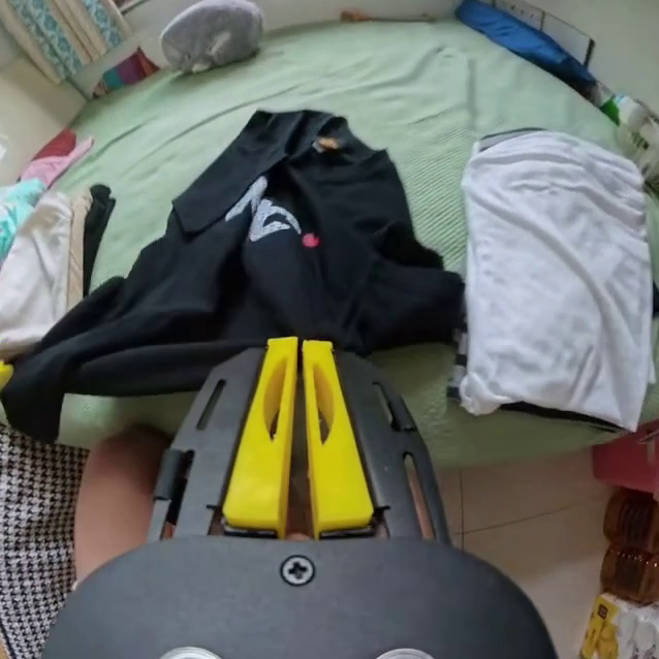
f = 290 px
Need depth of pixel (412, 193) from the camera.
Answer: I'd estimate 0.367 meters.
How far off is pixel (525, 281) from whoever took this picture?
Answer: Pixel (525, 281) sits about 0.267 meters away.
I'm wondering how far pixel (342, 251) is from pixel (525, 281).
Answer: Roughly 0.201 meters.
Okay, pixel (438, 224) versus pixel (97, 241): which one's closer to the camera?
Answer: Pixel (438, 224), I think.
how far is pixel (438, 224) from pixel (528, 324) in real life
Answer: The distance is about 0.168 meters.
